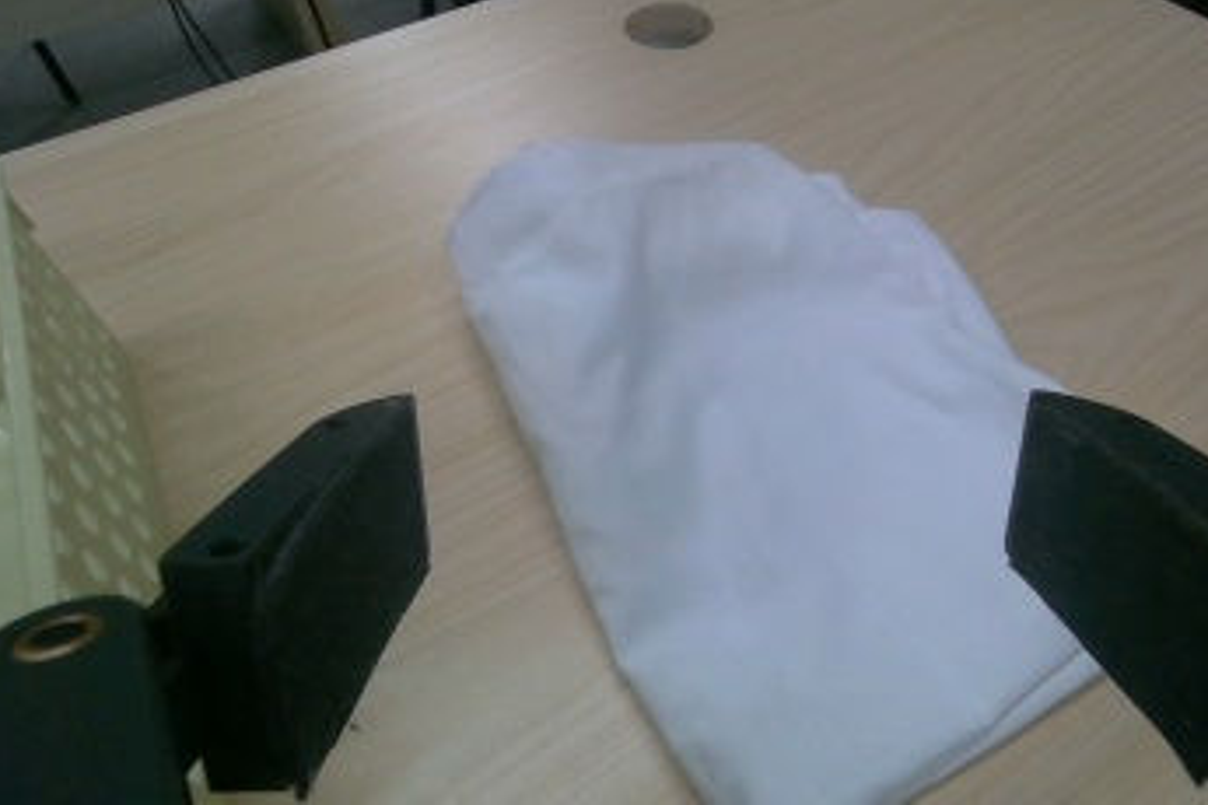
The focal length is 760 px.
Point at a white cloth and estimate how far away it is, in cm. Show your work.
Location: (765, 376)
Endpoints: (567, 536), (1010, 350)
Size in the image = sqrt((1010 - 567)**2 + (536 - 350)**2) = 480 px
Actual size ~ 15.7 cm
Depth = focal length * actual size / size in the image = 760 * 15.7 / 480 = 24.9 cm
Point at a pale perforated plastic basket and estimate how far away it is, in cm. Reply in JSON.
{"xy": [33, 523], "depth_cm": 15.9}
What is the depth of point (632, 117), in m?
0.374
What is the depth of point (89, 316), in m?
0.264
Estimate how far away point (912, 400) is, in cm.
25.2
